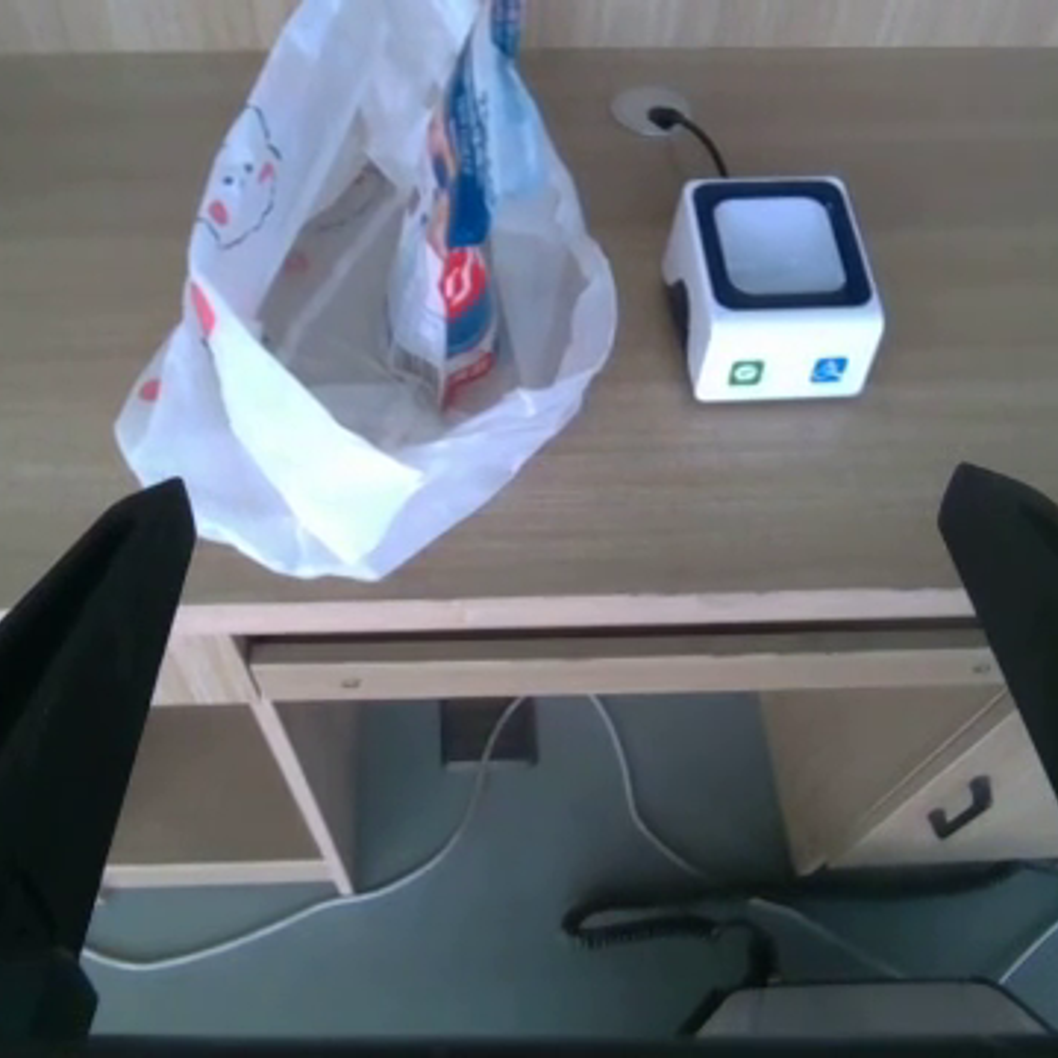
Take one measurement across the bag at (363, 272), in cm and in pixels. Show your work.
Physical size ≈ 18.6 cm
Endpoints: (198, 211), (602, 362)
Size in pixels = √((602 - 198)² + (362 - 211)²) = 431 px
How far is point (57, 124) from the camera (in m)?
0.633
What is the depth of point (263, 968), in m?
0.984
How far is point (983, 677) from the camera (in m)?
0.555
